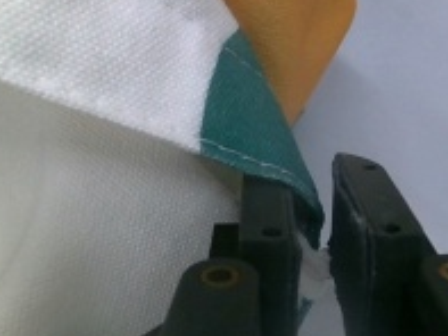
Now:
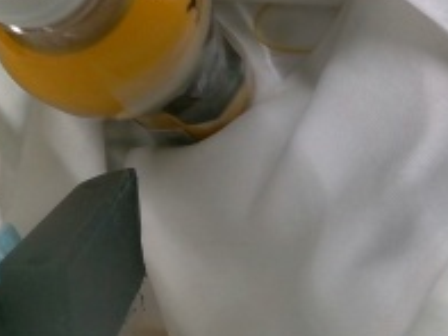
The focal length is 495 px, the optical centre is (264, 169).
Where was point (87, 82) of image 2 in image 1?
out of view
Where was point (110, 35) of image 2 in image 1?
out of view
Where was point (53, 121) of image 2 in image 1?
out of view
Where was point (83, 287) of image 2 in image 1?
on the gripper
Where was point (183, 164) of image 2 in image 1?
out of view
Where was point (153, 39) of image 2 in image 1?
out of view
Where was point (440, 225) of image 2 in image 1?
out of view
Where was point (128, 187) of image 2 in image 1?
on the gripper
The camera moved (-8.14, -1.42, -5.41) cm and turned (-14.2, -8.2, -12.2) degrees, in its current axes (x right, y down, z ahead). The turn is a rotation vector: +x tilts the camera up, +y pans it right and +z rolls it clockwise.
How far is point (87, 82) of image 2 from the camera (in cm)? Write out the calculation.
Same point in image 1: out of view, so can't triangulate
Depth by eye ≈ 12.0 cm
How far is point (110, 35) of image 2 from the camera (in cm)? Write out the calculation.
Same point in image 1: out of view, so can't triangulate
Depth by eye ≈ 11.3 cm
